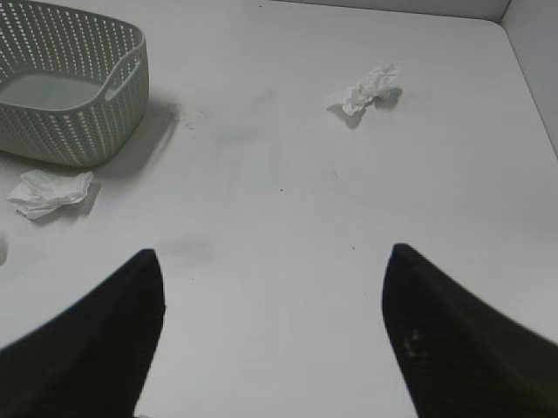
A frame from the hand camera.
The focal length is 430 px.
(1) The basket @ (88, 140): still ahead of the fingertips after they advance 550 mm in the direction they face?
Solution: Nope
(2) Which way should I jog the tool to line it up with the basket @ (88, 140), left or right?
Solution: Left
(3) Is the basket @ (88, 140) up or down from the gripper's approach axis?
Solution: Down
